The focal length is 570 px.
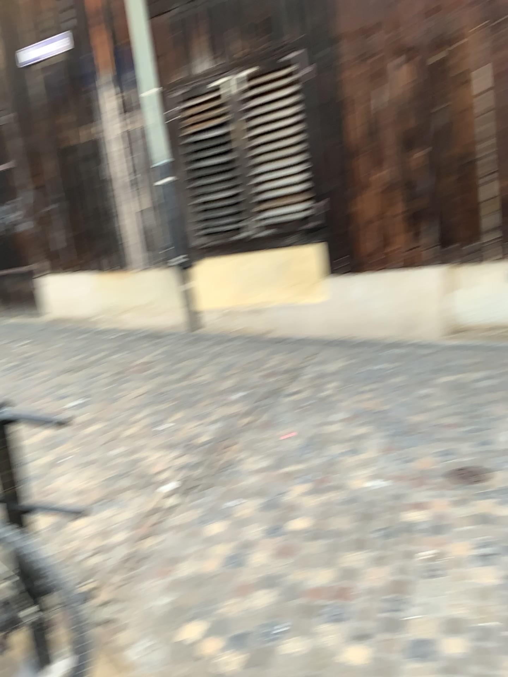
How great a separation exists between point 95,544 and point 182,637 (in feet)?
2.63

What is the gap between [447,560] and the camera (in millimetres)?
2316

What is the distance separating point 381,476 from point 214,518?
93 cm

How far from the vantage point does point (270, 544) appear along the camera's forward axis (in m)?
2.60

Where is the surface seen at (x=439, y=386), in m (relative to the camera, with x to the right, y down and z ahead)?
(1.40, 0.38, 4.31)

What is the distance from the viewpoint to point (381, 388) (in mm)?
4441

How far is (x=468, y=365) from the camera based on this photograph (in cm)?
471

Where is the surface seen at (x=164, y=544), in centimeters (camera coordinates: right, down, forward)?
(-43, 99, 269)

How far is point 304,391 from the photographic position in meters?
4.61

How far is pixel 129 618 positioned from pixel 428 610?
1.15 m

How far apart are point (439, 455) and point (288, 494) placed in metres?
0.91

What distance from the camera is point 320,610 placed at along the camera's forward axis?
2.14 meters

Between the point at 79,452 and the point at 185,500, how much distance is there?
1.02m

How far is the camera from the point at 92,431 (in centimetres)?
409

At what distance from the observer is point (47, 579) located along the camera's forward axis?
1670 millimetres

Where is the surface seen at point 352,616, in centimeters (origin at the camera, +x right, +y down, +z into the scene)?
(36, 103, 209)

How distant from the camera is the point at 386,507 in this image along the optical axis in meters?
2.77
